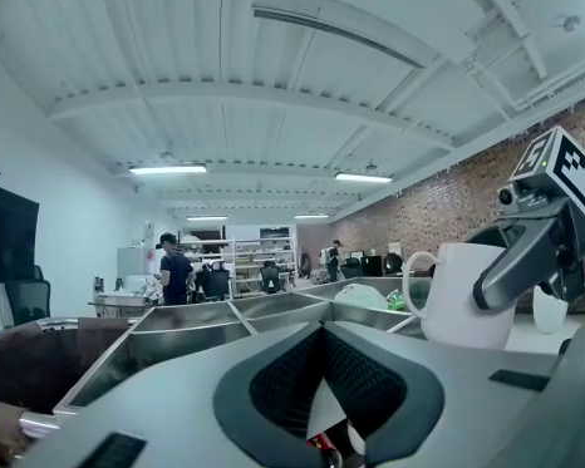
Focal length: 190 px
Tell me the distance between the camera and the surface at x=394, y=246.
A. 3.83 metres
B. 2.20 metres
A. 3.83 metres
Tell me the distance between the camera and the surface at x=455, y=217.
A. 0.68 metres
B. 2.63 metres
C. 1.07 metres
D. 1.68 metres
B. 2.63 metres
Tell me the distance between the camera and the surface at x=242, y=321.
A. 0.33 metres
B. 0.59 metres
A. 0.33 metres
